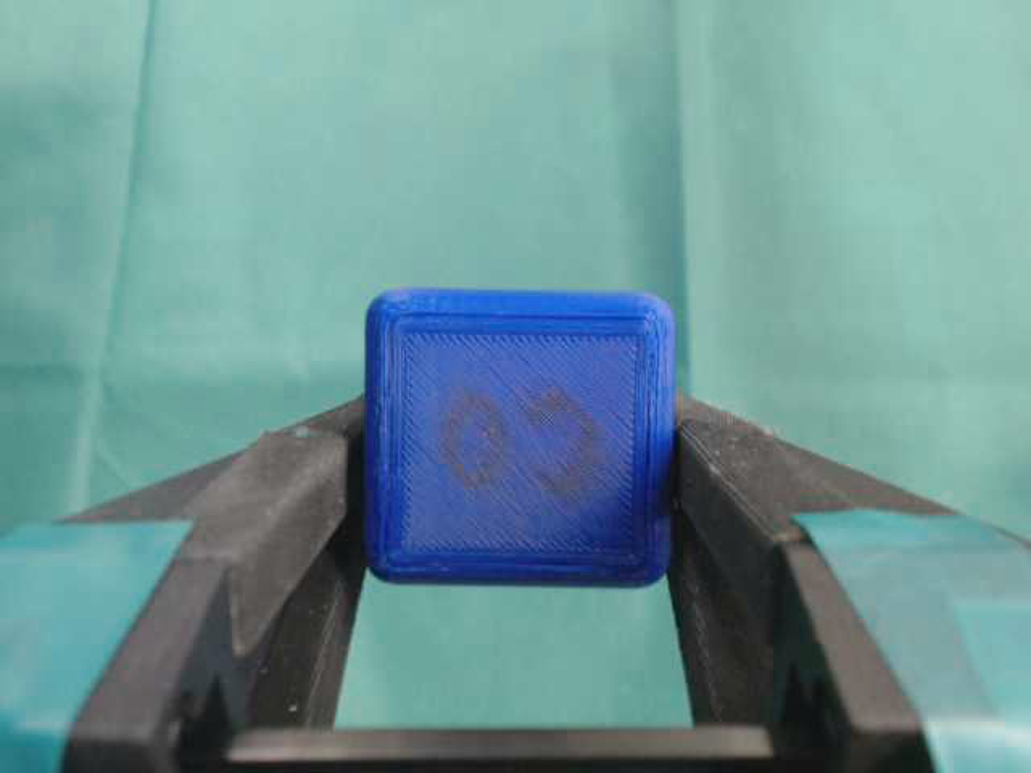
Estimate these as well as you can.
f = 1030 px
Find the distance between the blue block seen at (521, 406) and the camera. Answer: 14 centimeters from the camera.
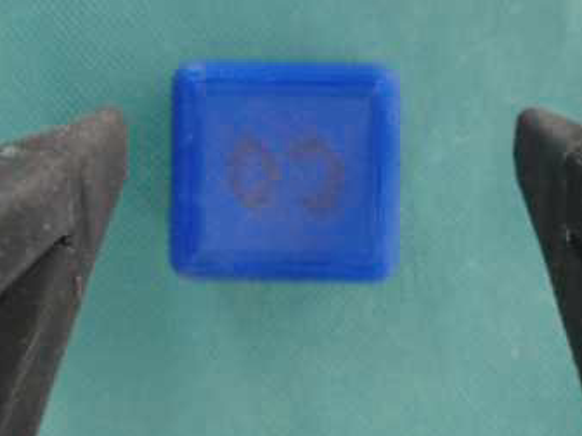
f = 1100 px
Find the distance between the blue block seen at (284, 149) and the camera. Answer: 18 centimeters from the camera.
